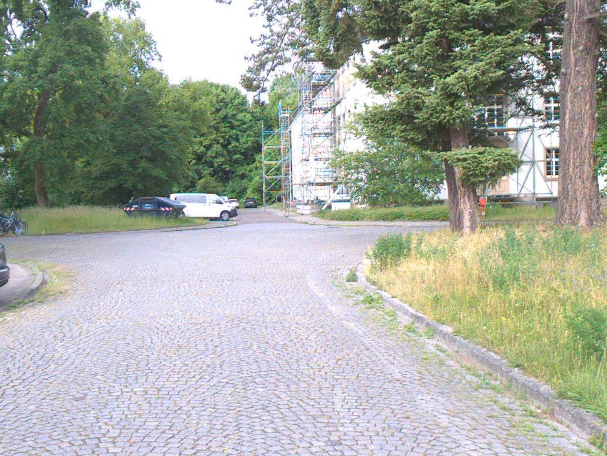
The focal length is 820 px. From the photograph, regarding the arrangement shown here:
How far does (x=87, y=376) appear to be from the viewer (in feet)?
23.9

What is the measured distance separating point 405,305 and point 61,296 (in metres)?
6.52

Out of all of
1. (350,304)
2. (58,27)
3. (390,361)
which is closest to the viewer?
(390,361)

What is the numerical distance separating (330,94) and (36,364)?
222ft

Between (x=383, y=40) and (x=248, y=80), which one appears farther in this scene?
(x=248, y=80)

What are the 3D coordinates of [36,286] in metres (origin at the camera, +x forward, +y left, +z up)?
(15.65, 5.19, -1.09)

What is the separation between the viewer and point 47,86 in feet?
188

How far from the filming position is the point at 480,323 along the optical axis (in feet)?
30.1

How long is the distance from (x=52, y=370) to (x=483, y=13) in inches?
581

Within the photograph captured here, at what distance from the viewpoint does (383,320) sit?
11.0 meters

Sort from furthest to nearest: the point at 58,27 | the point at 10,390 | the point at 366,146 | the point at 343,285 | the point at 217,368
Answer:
the point at 58,27 > the point at 366,146 > the point at 343,285 > the point at 217,368 > the point at 10,390

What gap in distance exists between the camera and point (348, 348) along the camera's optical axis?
28.5 ft

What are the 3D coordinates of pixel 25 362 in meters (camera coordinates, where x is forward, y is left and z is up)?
(8.02, 2.76, -1.28)

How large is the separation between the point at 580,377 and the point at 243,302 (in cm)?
693

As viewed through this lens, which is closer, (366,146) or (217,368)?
(217,368)

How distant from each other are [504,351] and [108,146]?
2322 inches

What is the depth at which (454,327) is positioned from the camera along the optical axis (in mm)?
9423

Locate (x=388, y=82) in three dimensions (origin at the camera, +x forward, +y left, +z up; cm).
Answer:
(2015, -206, 338)

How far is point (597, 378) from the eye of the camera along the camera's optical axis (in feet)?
20.2

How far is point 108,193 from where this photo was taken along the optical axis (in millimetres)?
78668

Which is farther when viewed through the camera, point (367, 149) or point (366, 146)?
point (366, 146)

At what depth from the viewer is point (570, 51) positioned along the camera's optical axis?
65.3ft

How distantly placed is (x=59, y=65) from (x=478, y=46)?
46.3m
